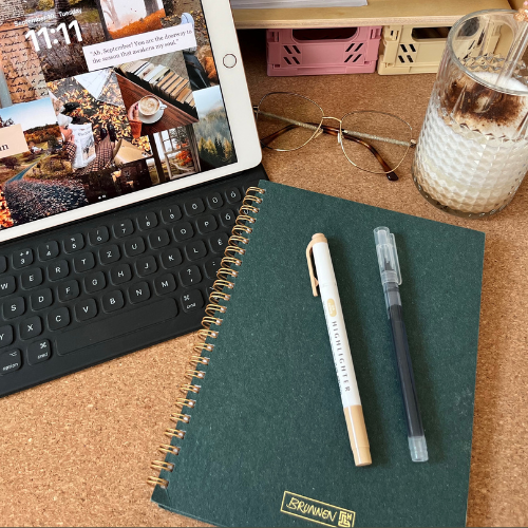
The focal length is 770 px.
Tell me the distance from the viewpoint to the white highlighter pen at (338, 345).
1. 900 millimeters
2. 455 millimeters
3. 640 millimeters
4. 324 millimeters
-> 2. 455 millimeters
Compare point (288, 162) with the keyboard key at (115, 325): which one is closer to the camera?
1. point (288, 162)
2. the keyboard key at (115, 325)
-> 2. the keyboard key at (115, 325)
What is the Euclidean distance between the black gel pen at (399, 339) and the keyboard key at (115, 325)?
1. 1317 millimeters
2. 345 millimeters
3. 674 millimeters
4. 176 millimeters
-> 4. 176 millimeters
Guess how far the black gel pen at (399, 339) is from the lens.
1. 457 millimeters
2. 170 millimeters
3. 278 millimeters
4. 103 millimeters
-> 1. 457 millimeters
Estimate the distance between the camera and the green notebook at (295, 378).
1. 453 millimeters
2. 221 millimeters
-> 1. 453 millimeters
